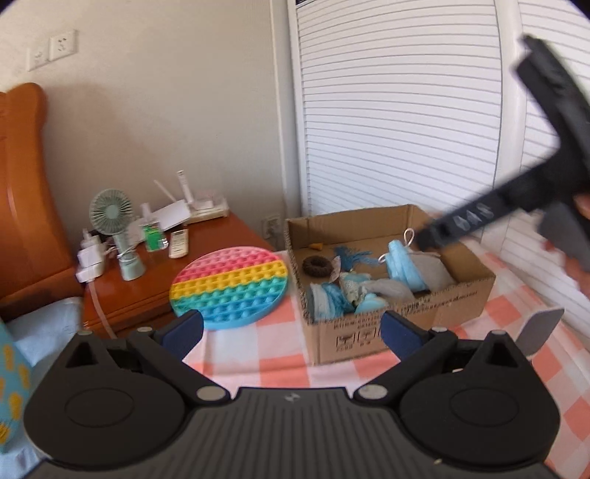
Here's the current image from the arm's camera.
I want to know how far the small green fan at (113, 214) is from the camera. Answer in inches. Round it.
20in
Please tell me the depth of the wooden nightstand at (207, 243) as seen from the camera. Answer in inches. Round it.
27in
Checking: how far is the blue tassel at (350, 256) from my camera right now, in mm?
464mm
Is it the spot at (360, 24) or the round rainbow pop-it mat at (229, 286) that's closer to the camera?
The round rainbow pop-it mat at (229, 286)
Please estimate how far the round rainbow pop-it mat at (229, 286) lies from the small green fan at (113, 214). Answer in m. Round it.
0.34m
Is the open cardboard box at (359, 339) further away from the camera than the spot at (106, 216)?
No
